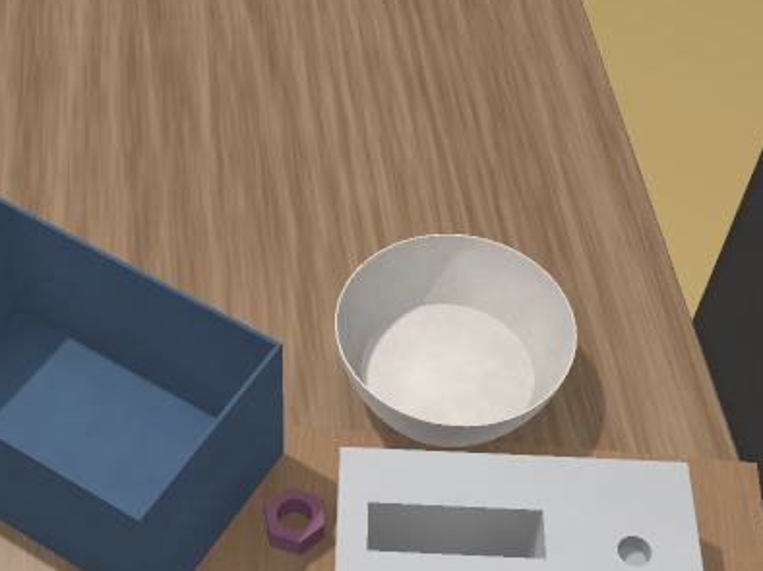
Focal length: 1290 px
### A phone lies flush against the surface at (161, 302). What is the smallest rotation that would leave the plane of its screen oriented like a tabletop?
90 deg

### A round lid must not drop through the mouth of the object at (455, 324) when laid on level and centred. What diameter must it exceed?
14 centimetres

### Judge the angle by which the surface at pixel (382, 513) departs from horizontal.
90 deg

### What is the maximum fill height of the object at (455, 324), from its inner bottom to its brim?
5 centimetres

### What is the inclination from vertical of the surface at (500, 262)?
13 deg

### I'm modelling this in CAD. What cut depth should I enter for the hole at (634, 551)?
1 centimetre

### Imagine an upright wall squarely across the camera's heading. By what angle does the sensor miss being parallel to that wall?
51 deg

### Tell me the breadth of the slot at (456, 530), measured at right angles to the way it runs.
3 centimetres

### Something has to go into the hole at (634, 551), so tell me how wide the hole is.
2 centimetres

